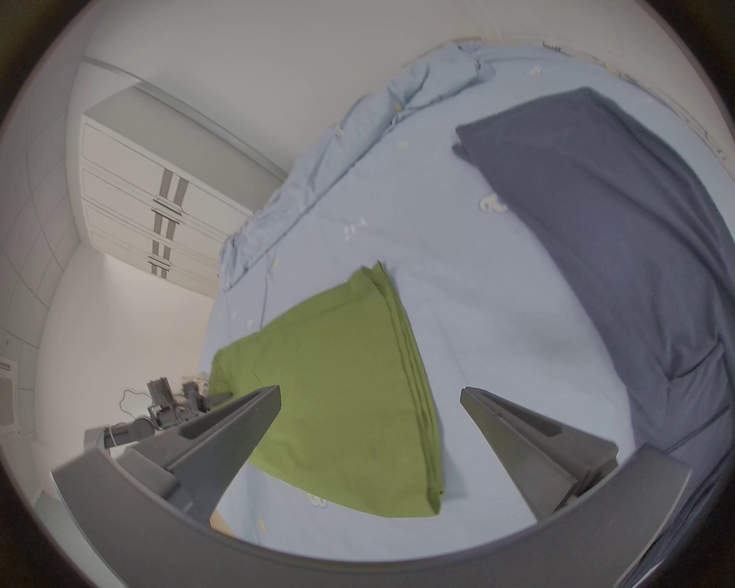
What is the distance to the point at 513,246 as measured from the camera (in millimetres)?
160

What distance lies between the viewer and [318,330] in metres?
0.28

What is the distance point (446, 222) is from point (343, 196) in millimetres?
284

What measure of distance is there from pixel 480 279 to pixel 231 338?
72.3 centimetres

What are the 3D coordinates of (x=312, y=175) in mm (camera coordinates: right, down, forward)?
(-155, -339, 502)

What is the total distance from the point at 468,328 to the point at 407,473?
0.14 m

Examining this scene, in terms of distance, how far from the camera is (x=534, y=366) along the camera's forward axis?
0.12 m

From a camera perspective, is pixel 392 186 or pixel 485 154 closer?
pixel 485 154

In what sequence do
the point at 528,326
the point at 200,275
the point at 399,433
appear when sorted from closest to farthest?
the point at 528,326 → the point at 399,433 → the point at 200,275

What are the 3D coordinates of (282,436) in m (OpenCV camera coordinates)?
(-0.121, 0.206, 0.234)

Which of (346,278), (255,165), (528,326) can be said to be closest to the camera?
(528,326)

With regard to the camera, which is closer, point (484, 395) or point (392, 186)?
point (484, 395)

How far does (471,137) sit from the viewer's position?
0.23 metres

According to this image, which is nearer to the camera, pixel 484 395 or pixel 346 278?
pixel 484 395

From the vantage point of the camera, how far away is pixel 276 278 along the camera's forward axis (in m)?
0.49

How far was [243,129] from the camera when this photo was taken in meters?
1.01

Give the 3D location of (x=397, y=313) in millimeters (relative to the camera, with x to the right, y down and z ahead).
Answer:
(34, 21, 213)

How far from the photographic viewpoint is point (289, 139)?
116.0 centimetres

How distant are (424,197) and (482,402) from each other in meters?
0.26

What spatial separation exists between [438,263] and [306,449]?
0.28 meters

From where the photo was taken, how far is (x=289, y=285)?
1.366 feet

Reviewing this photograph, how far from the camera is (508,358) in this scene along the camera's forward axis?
13.3 centimetres

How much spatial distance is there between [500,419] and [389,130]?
1.966 feet
